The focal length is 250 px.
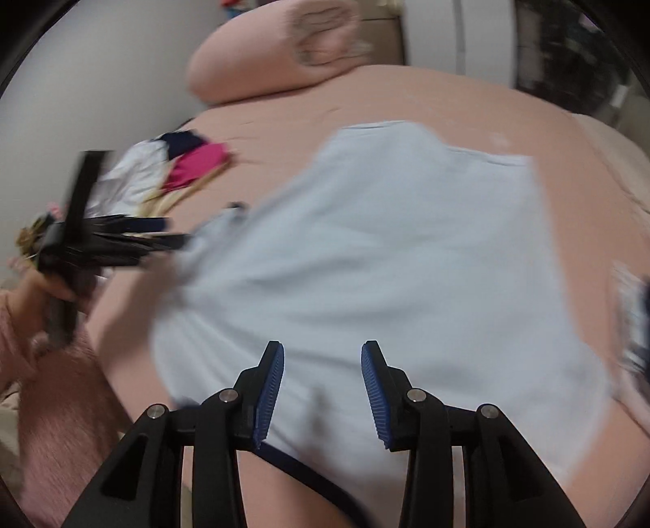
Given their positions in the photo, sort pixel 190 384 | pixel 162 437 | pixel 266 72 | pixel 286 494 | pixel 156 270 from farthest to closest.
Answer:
pixel 266 72 → pixel 156 270 → pixel 190 384 → pixel 286 494 → pixel 162 437

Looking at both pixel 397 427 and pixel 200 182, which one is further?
pixel 200 182

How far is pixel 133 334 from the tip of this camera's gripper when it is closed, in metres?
0.25

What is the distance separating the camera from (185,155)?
415 millimetres

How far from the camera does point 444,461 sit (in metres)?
0.05

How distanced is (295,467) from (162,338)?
7.27 inches

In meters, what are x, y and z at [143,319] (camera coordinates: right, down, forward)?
(-0.217, 0.042, 0.238)

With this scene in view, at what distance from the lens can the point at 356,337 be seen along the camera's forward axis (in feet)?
0.62

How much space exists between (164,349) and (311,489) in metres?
0.19

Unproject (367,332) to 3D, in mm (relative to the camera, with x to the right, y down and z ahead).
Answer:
(32, 38, 190)

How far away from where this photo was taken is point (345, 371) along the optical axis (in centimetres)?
17.6

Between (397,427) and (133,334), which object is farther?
(133,334)

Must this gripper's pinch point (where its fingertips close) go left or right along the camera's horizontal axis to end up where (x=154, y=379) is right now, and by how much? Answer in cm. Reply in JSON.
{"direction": "left", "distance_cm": 17.2}

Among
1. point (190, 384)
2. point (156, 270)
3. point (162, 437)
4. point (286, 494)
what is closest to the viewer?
point (162, 437)

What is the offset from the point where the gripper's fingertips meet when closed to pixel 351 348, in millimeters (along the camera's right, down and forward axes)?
(18, 12, 56)

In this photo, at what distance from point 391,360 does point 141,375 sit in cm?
24.6

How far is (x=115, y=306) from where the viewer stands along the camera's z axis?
0.857 ft

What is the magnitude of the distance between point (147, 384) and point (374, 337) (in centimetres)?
22.7

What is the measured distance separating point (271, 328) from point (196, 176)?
1.134 feet

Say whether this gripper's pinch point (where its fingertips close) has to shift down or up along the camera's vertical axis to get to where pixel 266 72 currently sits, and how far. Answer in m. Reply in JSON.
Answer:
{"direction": "up", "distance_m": 0.692}

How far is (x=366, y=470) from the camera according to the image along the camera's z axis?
5.23 inches

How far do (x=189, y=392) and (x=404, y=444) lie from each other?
193mm

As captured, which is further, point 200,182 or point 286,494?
point 200,182

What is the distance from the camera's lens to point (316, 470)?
5.39 inches

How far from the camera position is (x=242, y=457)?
0.484 feet

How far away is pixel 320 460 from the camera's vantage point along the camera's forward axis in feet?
0.46

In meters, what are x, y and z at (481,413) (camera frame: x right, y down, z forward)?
(0.052, 0.044, 0.064)
